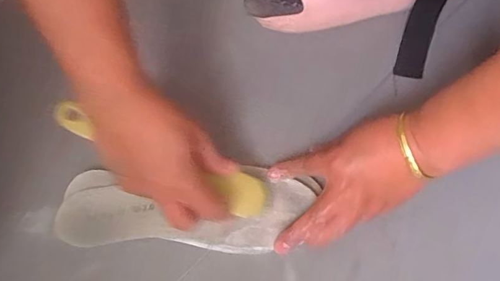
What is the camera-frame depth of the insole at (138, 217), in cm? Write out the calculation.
Opposite edges: (60, 204), (300, 216)
Real span across the line of sight: about 22.5 cm
Span in the image = sqrt((300 - 60)^2 + (216 - 204)^2) = 240 px
Focal length: about 430 px
Distance from the camera = focal length * real span / span in the image = 430 * 22.5 / 240 = 40.3 cm
